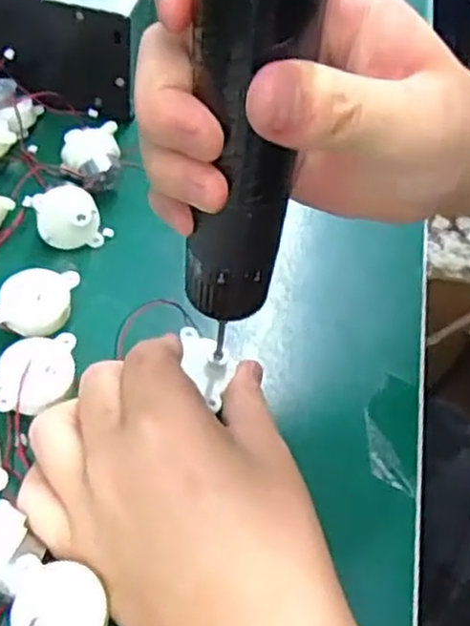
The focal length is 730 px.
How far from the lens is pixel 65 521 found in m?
0.280

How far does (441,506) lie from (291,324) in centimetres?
16.7

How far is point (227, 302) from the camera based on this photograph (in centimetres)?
27.2

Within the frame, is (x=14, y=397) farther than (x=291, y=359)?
No

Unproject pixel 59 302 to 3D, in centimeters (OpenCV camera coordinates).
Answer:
(-8.3, -0.6, 34.3)

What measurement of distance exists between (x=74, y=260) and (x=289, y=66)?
228 mm

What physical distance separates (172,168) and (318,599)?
146 millimetres

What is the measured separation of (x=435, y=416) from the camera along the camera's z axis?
0.514m

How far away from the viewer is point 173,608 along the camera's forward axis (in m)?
0.252

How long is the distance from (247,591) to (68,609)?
0.067m

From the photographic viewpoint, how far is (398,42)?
212mm

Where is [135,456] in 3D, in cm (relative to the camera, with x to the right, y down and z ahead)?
(-3.4, 4.9, 25.6)

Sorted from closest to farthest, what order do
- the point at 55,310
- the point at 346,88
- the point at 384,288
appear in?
the point at 346,88, the point at 55,310, the point at 384,288

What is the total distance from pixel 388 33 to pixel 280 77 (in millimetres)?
46

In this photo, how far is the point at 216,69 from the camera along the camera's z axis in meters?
0.212

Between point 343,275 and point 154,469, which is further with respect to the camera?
point 343,275

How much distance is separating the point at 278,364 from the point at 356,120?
0.607 ft

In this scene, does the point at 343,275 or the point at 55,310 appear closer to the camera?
the point at 55,310

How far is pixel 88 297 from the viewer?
37.8 cm

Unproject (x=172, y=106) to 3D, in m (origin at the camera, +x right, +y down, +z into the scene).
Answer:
(-0.018, -0.061, 0.209)

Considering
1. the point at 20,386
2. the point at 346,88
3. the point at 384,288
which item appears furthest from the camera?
the point at 384,288

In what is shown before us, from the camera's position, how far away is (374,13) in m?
0.206

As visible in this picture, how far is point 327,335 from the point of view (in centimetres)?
37.4
